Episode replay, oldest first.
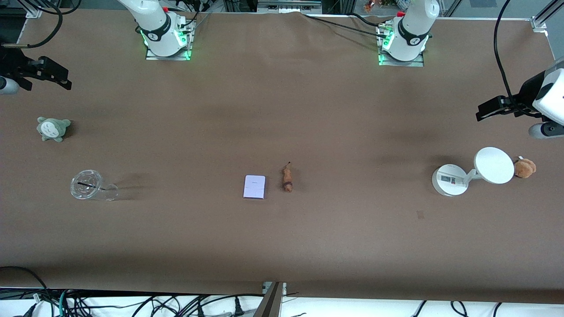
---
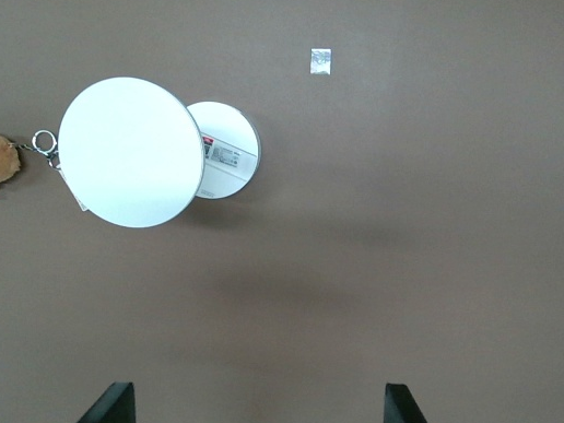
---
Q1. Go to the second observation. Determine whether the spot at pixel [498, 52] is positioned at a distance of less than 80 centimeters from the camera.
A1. yes

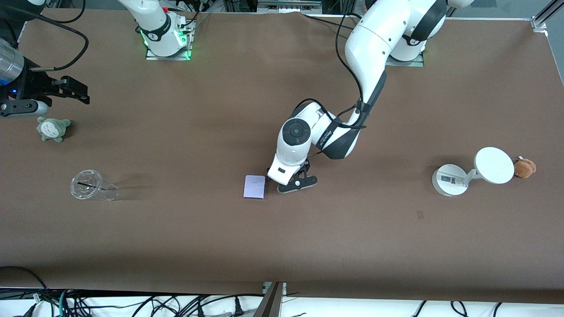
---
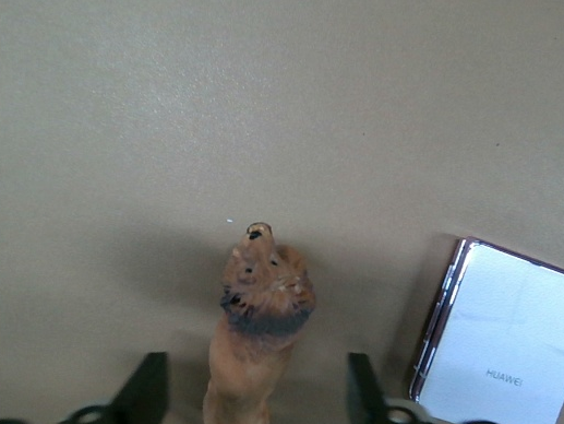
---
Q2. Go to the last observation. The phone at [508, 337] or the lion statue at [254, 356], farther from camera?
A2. phone

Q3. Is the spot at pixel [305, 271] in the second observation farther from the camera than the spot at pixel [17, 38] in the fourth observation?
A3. yes

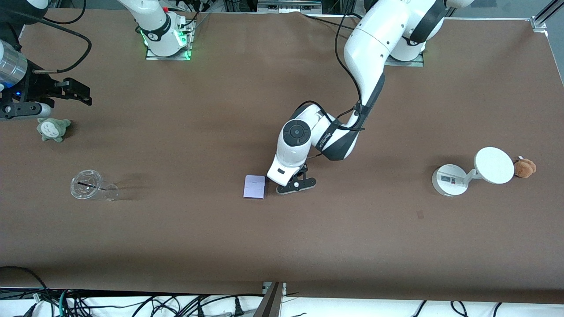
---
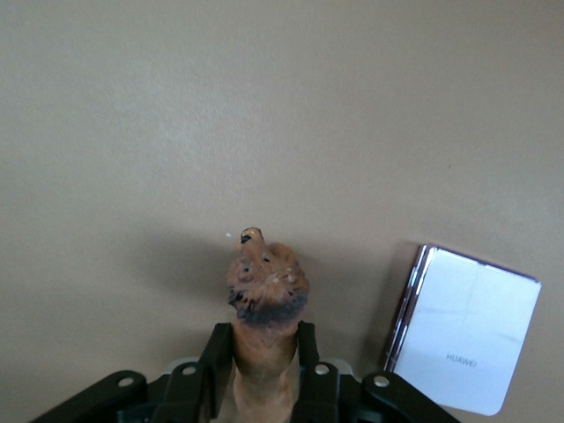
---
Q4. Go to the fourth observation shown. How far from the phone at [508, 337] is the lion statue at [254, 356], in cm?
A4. 12.7

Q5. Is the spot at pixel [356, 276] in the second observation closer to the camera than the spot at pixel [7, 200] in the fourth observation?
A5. no

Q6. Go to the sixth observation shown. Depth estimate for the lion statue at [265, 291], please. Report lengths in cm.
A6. 12.3

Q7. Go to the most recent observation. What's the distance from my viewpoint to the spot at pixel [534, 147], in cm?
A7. 20.4

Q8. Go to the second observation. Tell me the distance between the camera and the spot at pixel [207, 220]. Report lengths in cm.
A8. 56.9

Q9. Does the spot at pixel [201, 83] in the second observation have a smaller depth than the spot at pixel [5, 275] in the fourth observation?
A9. no

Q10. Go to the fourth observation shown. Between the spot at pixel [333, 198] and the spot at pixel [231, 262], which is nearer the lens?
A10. spot at pixel [231, 262]

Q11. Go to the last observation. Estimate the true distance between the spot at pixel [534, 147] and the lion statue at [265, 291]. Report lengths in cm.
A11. 19.0

